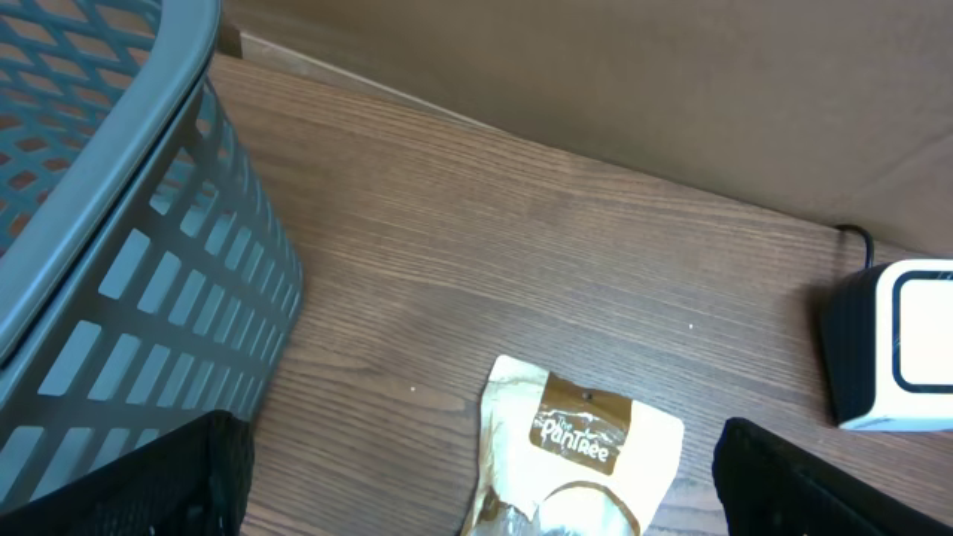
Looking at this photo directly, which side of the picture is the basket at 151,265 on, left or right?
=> left
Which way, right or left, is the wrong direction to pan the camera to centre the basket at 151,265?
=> right
